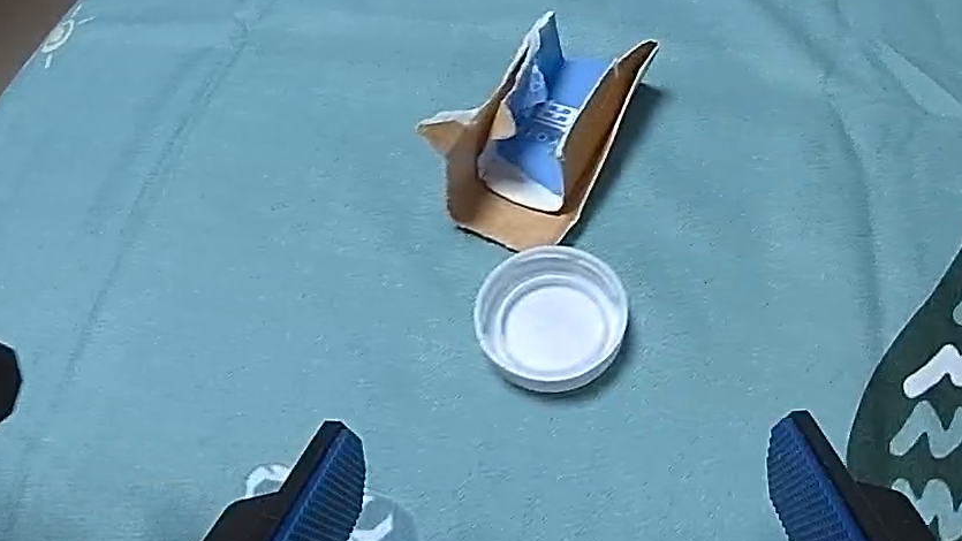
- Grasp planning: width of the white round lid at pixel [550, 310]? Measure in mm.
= 41
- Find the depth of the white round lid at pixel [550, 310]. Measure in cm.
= 19.2
